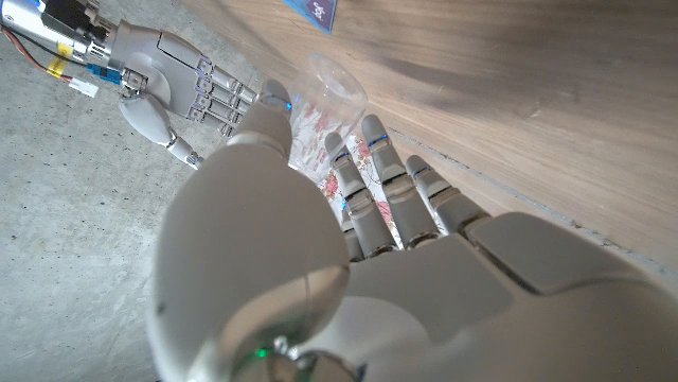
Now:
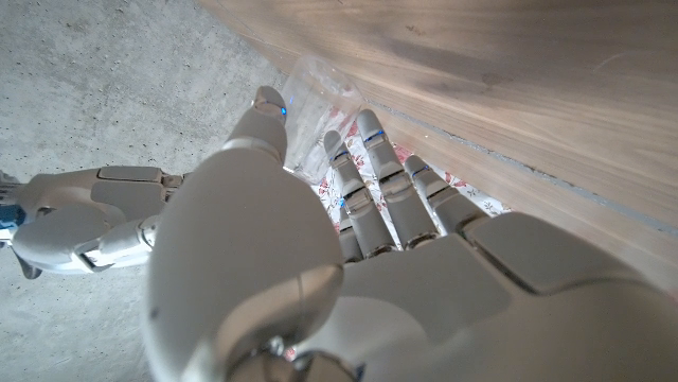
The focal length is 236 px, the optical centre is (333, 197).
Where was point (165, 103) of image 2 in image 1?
hidden
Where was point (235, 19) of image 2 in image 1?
[214, 20]
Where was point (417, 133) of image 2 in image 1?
hidden
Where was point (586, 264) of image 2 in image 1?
on the gripper
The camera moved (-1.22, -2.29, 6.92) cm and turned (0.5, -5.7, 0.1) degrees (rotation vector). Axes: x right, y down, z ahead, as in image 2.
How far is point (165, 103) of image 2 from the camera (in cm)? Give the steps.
Match in image 1: hidden, so can't triangulate
Estimated depth ≈ 63.4 cm
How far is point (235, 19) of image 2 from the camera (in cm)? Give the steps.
Match in image 1: (214, 20)
Lens distortion: small, but non-square pixels can throw off triangulation
Estimated depth ≈ 46.1 cm
